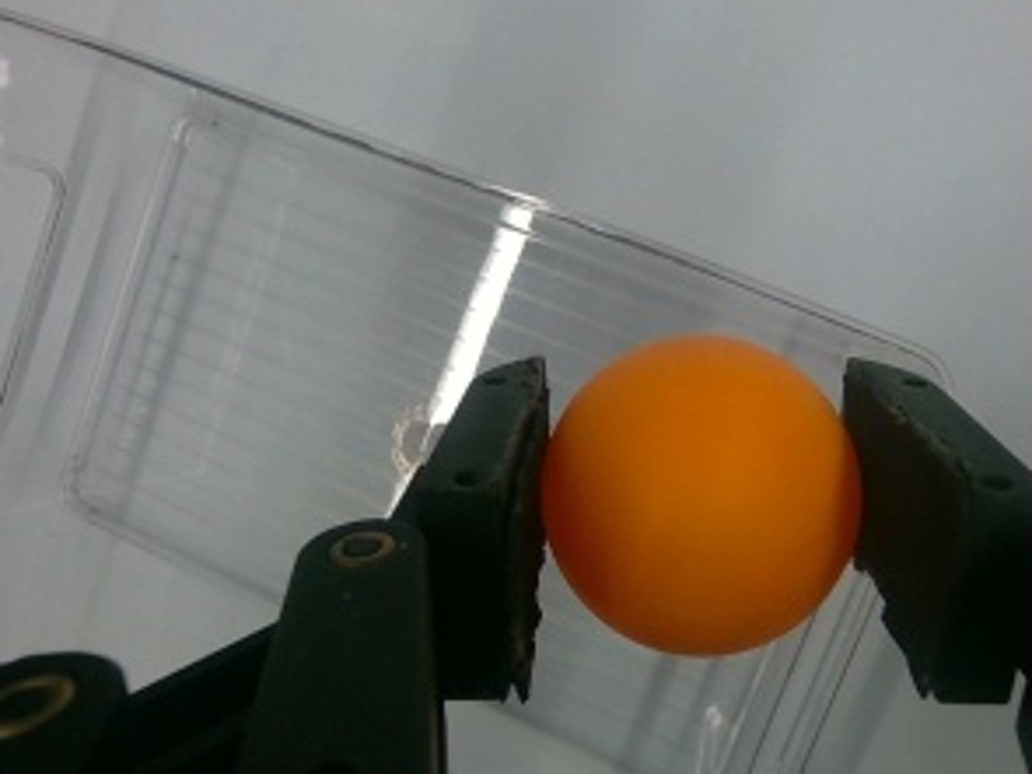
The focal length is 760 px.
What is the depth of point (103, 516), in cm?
27.6
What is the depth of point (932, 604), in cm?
6.6
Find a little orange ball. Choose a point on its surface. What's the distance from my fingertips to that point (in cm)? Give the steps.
Where the fingertips would meet: at (698, 415), depth ≈ 11.2 cm
Little orange ball: at (697, 467), depth ≈ 7.3 cm
Forward = object depth − fingertip depth = 7.3 − 11.2 = -3.9 cm
Right of the fingertips ≈ -0.4 cm
Down from the fingertips ≈ 0.3 cm
Distance = √(forward² + right² + down²) = √((-3.9)² + (-0.4)² + 0.3²) = 3.9 cm
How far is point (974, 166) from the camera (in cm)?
21.8
